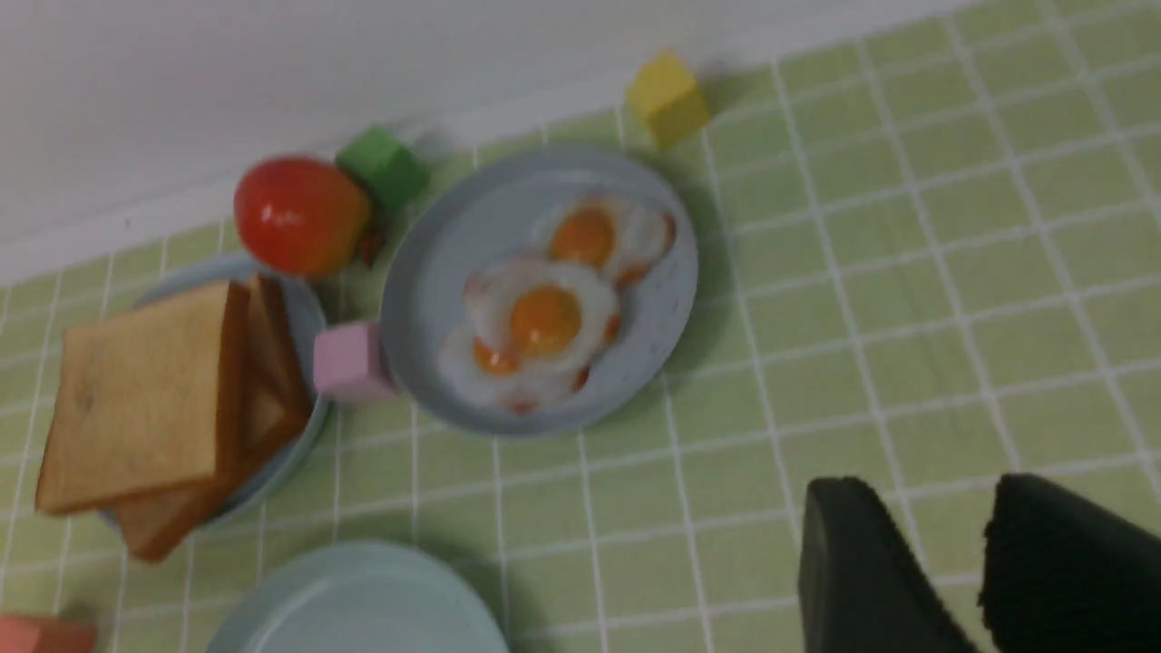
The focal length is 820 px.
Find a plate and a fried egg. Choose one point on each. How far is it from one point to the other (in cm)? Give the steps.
Plate: at (473, 229), depth ≈ 49.7 cm
Fried egg: at (610, 234), depth ≈ 45.9 cm
Gap across the image ≈ 8.3 cm
Depth gap = 49.7 - 45.9 = 3.8 cm
Distance = √(gap across the image² + depth gap²) = √(8.3² + 3.8²) = 9.1 cm
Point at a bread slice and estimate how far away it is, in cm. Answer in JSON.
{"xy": [142, 432], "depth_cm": 43.0}
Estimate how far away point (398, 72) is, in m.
0.519
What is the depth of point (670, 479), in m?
0.400
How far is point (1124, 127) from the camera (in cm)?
40.0
